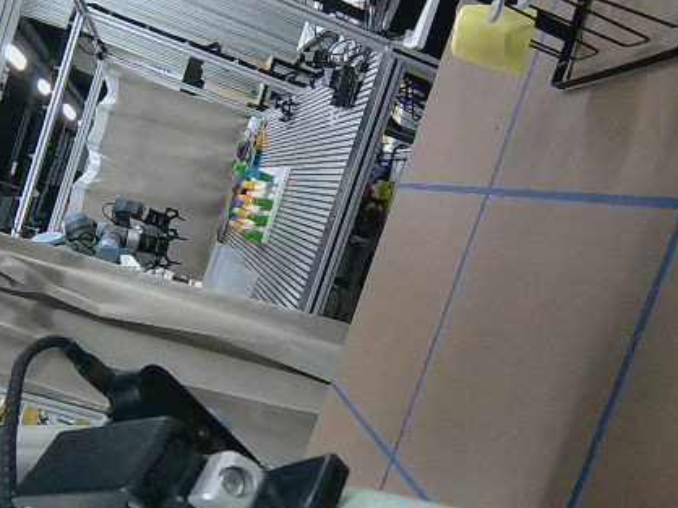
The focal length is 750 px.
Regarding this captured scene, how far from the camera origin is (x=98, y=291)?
1.815 meters

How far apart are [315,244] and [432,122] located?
0.777 metres

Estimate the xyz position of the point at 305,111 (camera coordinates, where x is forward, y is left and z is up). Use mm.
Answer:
(2840, 126, 534)

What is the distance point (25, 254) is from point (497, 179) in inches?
48.13

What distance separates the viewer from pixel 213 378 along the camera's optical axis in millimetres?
1903

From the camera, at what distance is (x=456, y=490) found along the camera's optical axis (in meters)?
0.879

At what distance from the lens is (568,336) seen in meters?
0.767

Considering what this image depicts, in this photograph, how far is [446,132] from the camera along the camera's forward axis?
4.215 ft

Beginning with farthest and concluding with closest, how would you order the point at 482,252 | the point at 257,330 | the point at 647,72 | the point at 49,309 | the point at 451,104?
the point at 257,330 > the point at 49,309 > the point at 451,104 > the point at 482,252 > the point at 647,72

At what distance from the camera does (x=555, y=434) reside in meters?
0.734

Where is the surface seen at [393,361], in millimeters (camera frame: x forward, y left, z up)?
(1193, -86, -171)

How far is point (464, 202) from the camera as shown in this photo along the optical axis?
111.8 centimetres

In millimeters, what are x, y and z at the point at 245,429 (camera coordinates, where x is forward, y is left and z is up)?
(1980, 251, -471)

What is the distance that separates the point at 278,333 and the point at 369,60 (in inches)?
31.27

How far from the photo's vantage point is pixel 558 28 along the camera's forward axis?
0.917 metres

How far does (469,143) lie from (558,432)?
22.09 inches

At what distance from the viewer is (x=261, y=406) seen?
1975 mm

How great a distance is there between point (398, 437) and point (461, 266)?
0.860 ft

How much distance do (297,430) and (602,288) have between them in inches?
54.79

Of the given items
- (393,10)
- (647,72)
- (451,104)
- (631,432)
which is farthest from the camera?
(393,10)

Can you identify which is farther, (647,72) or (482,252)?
(482,252)

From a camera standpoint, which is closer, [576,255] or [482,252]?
[576,255]

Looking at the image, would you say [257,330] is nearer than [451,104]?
No
